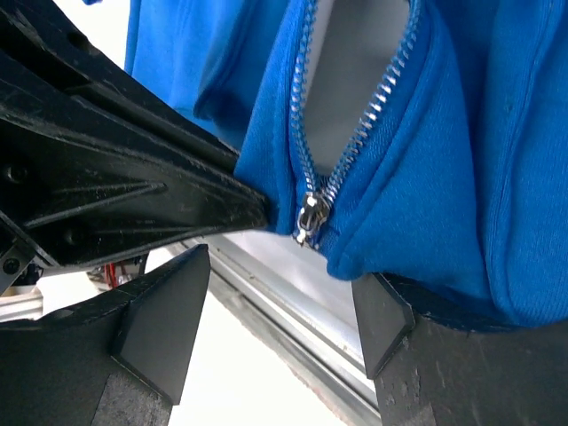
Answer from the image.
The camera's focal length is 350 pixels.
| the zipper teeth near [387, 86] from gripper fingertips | 83 mm. |
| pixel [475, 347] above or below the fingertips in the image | Below. |
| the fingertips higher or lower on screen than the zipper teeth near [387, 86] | Lower. |
